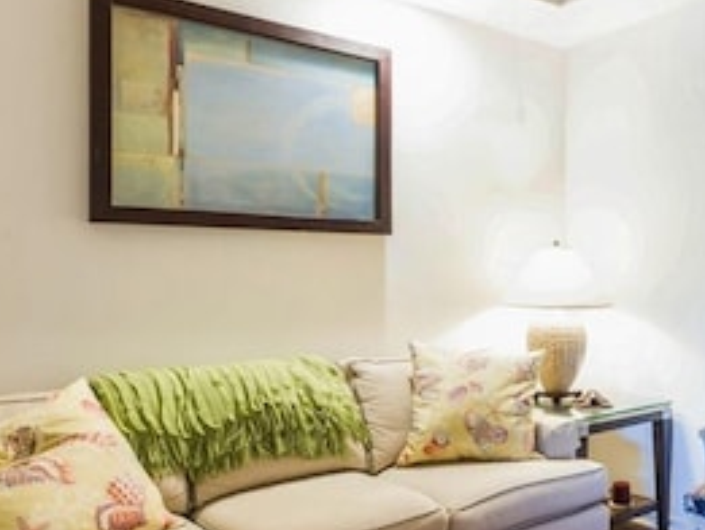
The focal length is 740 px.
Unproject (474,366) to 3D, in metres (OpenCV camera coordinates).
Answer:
(0.46, 0.38, 2.76)

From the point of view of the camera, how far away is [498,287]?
3470mm

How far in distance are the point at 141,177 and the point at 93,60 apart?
0.38 m

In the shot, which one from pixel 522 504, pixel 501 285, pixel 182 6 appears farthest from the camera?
pixel 501 285

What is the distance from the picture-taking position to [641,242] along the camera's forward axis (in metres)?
3.24

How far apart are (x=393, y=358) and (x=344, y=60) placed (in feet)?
3.94

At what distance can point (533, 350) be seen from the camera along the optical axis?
317cm

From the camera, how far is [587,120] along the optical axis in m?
3.57

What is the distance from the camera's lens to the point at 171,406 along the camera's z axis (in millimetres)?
2473

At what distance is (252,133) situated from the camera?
2.93 m

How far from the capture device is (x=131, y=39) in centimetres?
279

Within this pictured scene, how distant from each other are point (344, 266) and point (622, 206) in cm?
133

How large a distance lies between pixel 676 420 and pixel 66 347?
2379mm

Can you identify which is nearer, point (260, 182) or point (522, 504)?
point (522, 504)

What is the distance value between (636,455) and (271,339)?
5.69ft

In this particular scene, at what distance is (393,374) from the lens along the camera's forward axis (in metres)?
2.85

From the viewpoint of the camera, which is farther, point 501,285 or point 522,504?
point 501,285

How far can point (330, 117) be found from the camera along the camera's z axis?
10.1 ft

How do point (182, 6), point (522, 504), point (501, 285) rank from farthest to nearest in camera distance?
point (501, 285), point (182, 6), point (522, 504)

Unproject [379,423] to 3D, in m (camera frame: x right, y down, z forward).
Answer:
(0.11, 0.58, 2.73)

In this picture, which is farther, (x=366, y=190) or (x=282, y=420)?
(x=366, y=190)

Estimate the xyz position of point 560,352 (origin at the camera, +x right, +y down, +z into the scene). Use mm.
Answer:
(898, 379, 3079)

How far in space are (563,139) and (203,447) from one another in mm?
2300
